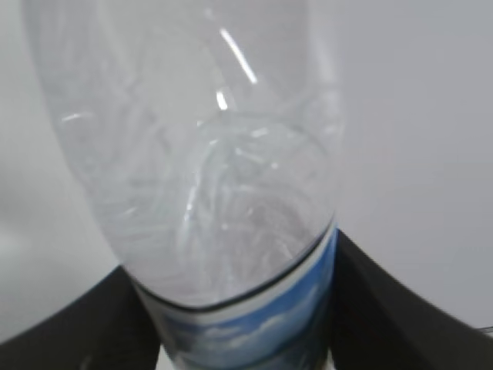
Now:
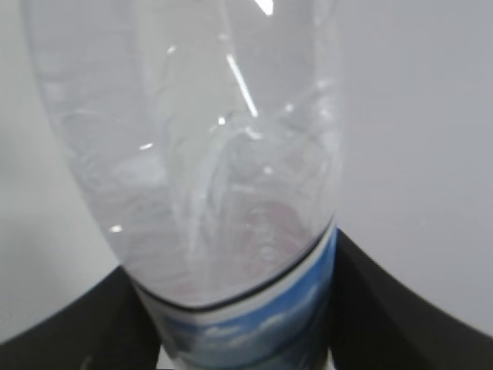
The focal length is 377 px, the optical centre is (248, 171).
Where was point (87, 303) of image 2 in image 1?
on the gripper
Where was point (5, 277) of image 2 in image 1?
[36, 293]
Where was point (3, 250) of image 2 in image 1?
[31, 269]
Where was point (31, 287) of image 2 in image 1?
[64, 301]
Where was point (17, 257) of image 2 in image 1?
[45, 274]
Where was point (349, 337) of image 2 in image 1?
on the gripper
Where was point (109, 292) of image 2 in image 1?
on the gripper
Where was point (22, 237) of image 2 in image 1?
[48, 255]
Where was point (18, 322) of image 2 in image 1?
hidden
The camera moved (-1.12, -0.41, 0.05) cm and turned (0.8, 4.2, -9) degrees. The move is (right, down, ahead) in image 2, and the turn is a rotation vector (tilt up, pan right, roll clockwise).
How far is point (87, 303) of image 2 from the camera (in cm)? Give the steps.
Match in image 1: it moves with the camera, so can't triangulate
Estimated depth ≈ 7.8 cm
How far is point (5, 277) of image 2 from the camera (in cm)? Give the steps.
Match in image 1: (36, 293)
Lens distortion: small
Without the rotation = (36, 293) rotated by (-0.8, -4.2, 9) degrees = (-21, 266)
Parallax in x = -21 - 5 = -26 px
Pixels from centre = -21 - 248 = -269 px
Depth = (focal length · move right - pixels from centre · move ahead) / parallax = (377 · (-1.12) - (-269) · 0.05) / (-26) = (-422.24 - (-13.45)) / (-26) = -408.79 / (-26) = 15.7 cm
